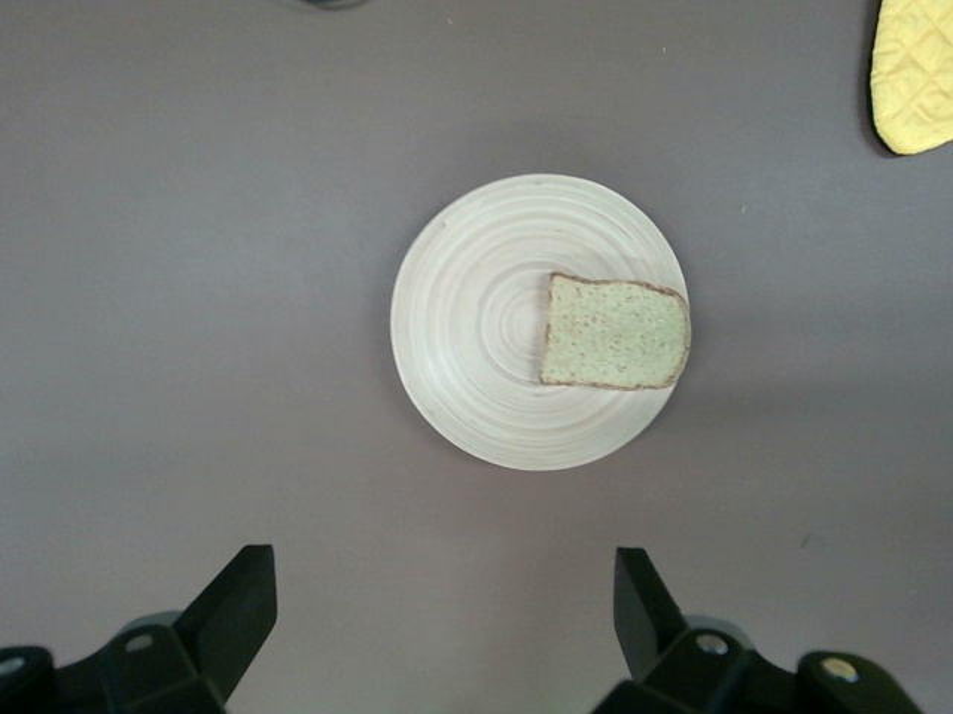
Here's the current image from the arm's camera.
Do you know how far the fingertips are from the bread?
=> My estimate: 448 mm.
